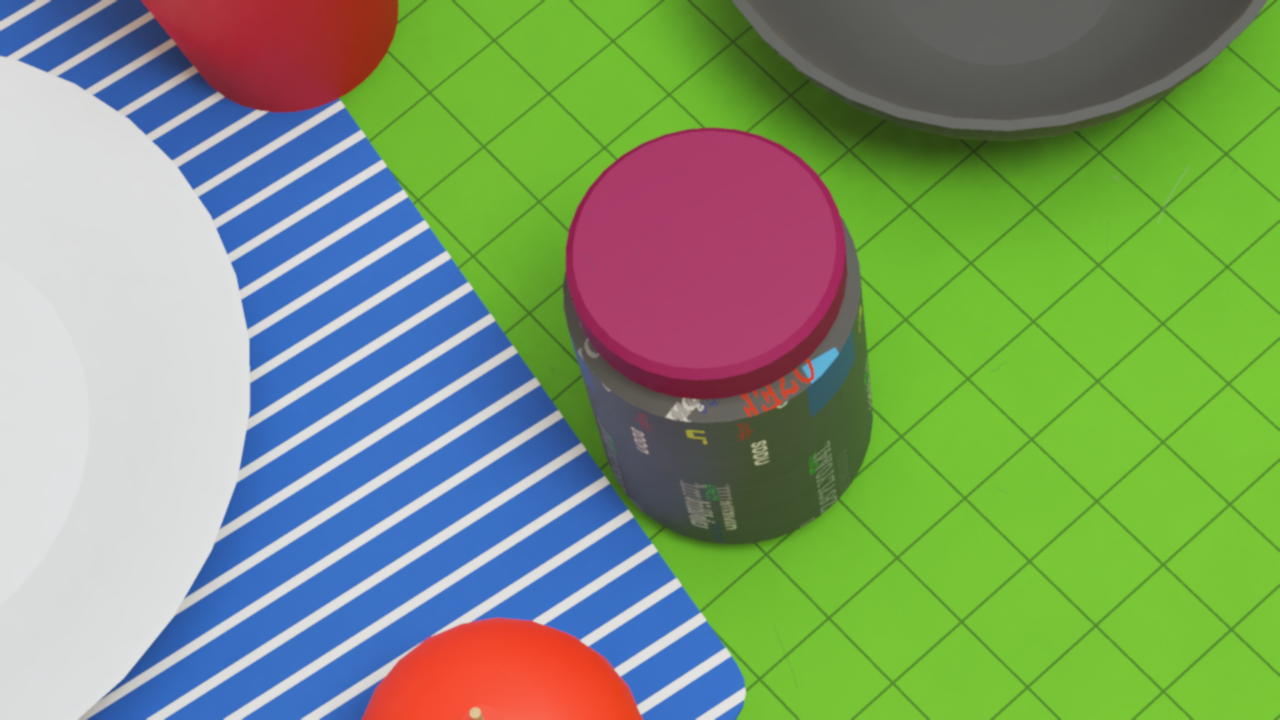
From where the picture was taken, the jar at pixel x=720, y=334 is about 28 inches away.
Seen from the camera, the spot at pixel x=1056, y=114 lies at a depth of 32 inches.
In this image, the depth of the spot at pixel x=1062, y=272 is roughly 32 inches.
The spot at pixel x=65, y=280 lies at roughly 33 inches from the camera.
